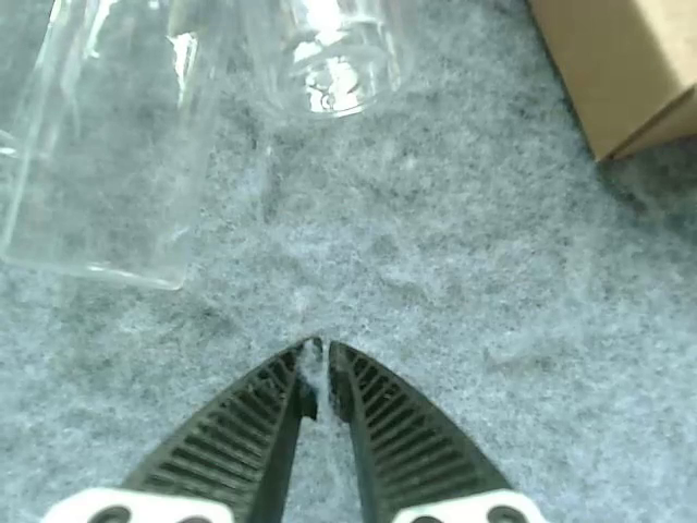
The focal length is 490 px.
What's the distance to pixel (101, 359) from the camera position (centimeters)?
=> approx. 13.9 cm
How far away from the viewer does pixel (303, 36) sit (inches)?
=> approx. 5.9 in
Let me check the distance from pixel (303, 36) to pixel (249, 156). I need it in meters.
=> approx. 0.040 m
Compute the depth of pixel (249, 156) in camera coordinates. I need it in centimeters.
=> approx. 14.7 cm
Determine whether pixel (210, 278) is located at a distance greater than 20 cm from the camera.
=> no
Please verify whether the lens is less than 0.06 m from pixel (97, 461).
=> no
